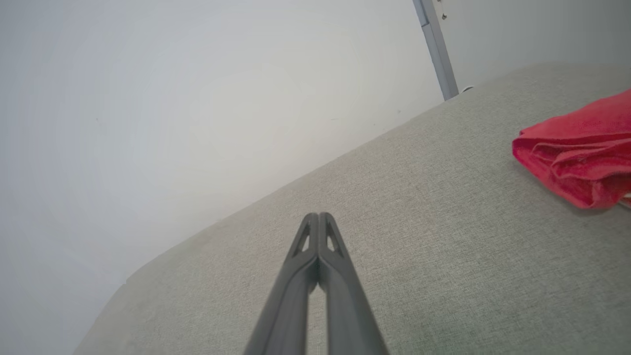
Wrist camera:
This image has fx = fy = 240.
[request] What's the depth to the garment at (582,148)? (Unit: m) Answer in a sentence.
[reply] From the lens, the garment at (582,148) is about 0.158 m away.
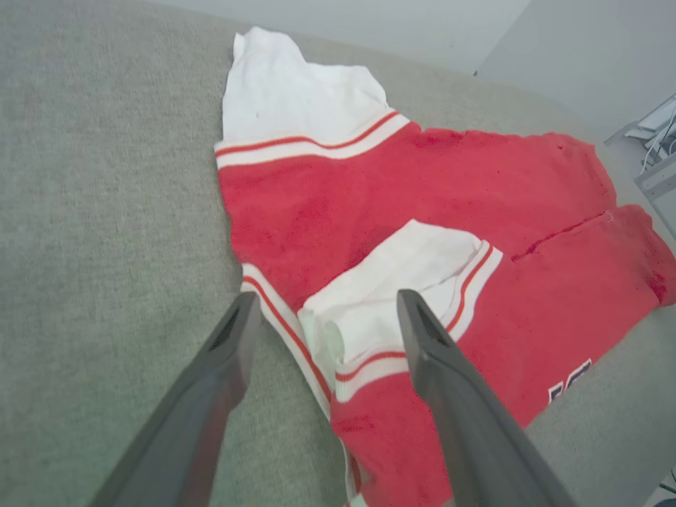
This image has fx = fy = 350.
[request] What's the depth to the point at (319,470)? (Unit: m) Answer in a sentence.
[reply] From the lens, the point at (319,470) is about 0.153 m away.
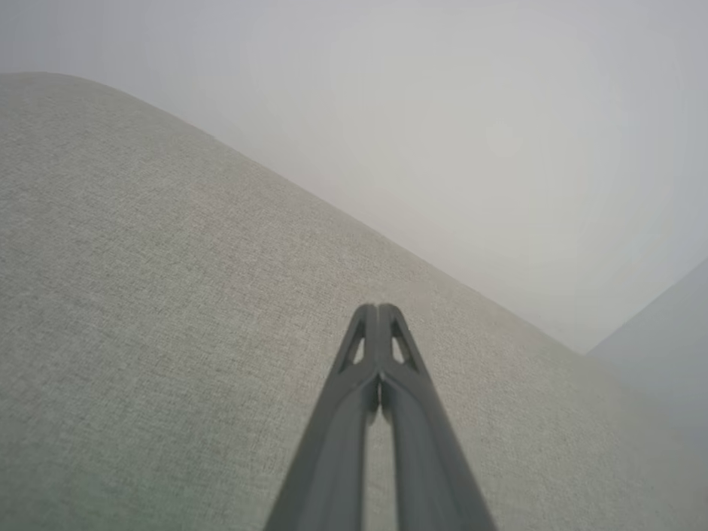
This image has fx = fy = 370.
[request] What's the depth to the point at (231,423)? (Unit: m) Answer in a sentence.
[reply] From the lens, the point at (231,423) is about 0.197 m away.
